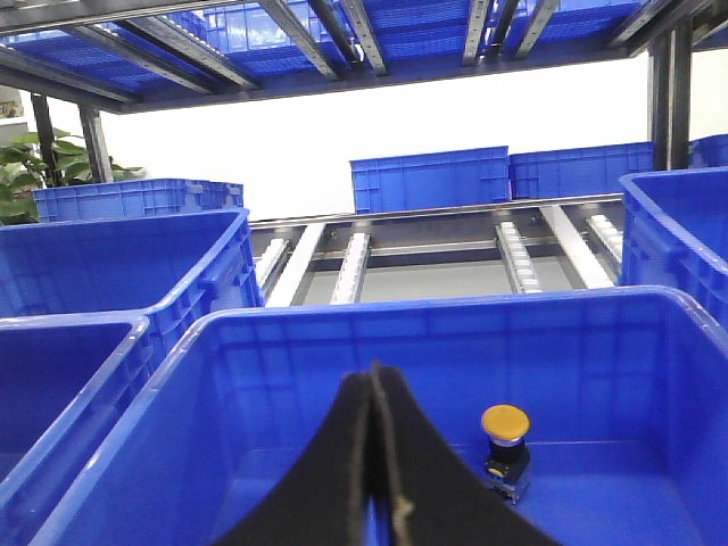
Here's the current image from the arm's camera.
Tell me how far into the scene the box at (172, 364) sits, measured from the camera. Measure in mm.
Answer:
Around 461 mm.
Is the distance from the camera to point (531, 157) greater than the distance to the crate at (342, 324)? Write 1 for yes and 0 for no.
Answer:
1
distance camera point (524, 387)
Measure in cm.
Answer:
Around 52.3 cm.
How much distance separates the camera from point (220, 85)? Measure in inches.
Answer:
Around 85.0 in.
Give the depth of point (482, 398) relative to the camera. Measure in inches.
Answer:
Around 21.0 in.
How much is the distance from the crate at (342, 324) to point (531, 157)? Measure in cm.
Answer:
Around 155.4 cm.
